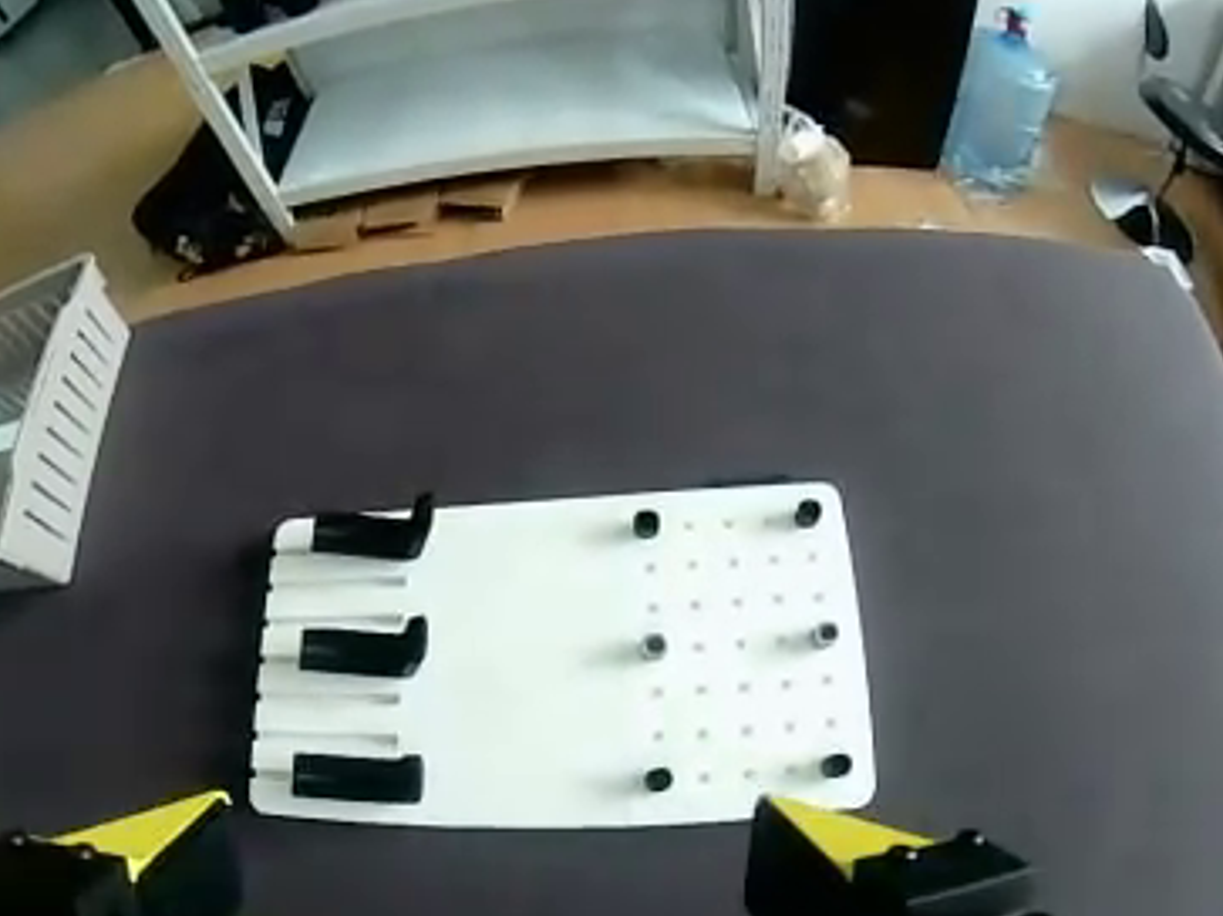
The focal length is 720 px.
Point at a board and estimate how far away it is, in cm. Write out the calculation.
Position in the image: (557, 658)
Edge pixels: (543, 499), (567, 828)
Apparent size = √((567 - 543)² + (828 - 499)²) = 330 px
True size ≈ 15.9 cm
Depth = focal length · true size / apparent size = 720 · 15.9 / 330 = 34.7 cm
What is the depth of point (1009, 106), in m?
1.064
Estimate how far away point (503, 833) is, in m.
0.308
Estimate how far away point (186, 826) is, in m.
0.087
